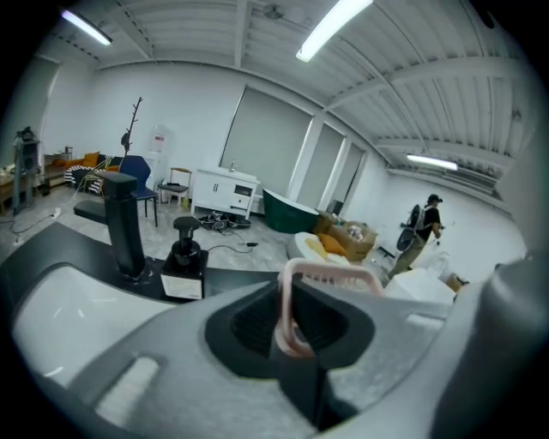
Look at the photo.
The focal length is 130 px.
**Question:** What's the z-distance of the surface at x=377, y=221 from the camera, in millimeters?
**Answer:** ~3719 millimeters

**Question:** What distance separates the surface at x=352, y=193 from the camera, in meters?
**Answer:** ~3.349 meters

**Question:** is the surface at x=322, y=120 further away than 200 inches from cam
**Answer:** no

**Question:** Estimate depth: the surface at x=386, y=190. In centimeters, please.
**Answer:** ~354.8 centimeters

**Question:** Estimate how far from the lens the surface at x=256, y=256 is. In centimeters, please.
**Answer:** ~152.1 centimeters

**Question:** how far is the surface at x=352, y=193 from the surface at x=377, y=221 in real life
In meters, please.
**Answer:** ~1.490 meters

